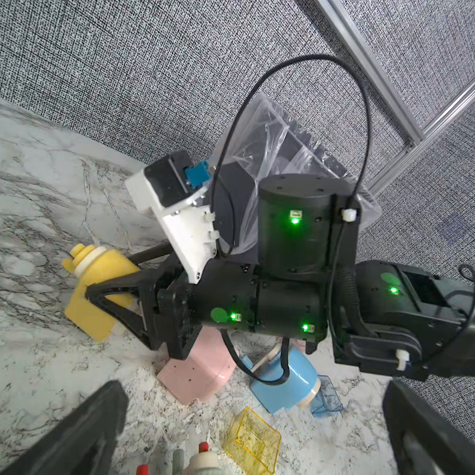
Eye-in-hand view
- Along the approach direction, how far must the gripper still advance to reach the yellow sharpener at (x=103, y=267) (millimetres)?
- 143mm.
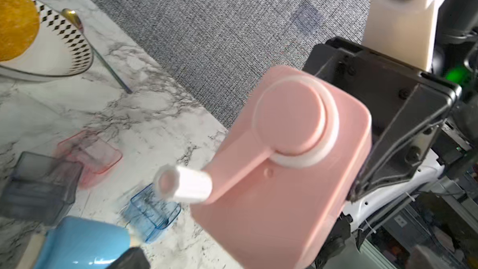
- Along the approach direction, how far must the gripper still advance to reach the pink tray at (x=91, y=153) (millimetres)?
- 240mm.
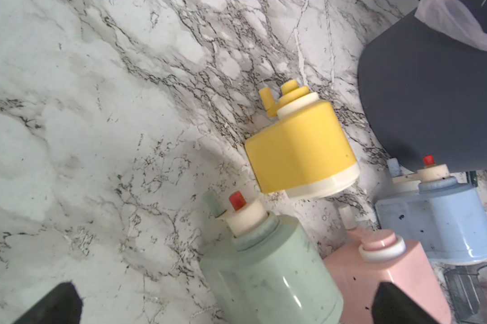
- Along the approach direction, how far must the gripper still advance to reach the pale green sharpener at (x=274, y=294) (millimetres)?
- 43mm.
